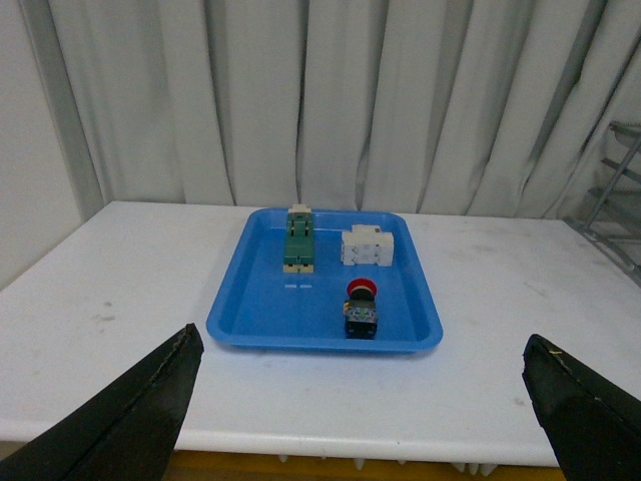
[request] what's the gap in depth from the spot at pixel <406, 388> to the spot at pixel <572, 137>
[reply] 23.8 cm
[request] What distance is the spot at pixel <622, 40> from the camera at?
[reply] 57.7 cm
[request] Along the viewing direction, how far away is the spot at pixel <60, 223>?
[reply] 64.6 cm
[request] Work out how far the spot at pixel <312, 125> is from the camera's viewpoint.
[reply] 65.5 cm
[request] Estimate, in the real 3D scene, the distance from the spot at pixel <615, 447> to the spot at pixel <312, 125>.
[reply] 63.2 cm
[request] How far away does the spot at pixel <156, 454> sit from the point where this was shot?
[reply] 8.1 cm
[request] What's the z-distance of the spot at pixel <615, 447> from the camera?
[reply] 7.3 cm
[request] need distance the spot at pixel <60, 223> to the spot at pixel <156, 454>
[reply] 69.1 cm
